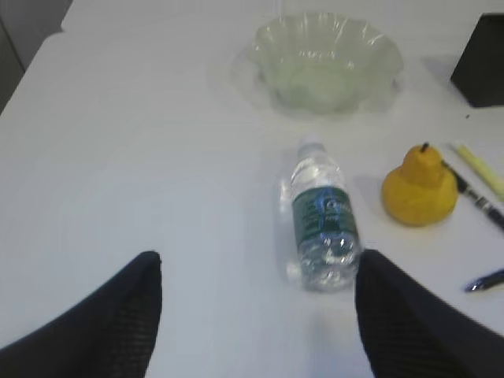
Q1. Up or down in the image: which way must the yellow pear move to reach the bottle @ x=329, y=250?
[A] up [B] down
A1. B

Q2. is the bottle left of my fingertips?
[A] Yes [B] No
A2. B

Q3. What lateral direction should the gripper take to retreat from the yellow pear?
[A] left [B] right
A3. A

